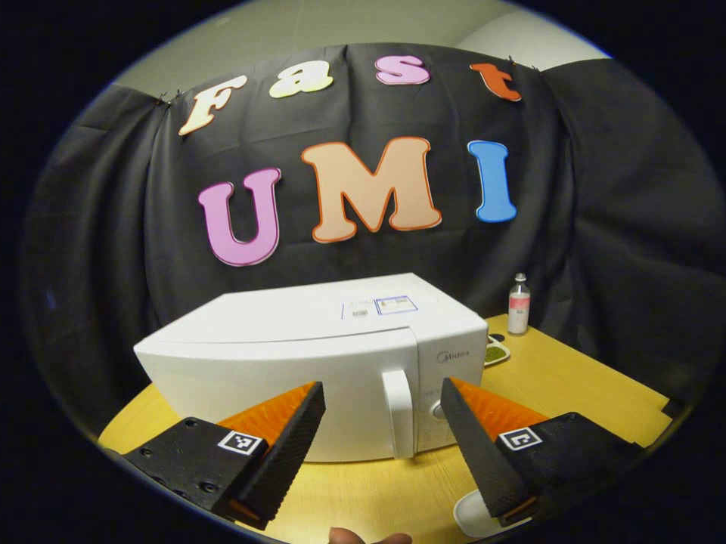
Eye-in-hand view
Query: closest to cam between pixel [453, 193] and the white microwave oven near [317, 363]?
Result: white microwave oven near [317, 363]
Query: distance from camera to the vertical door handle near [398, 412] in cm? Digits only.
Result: 16.9
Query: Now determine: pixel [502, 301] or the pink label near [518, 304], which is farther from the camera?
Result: pixel [502, 301]
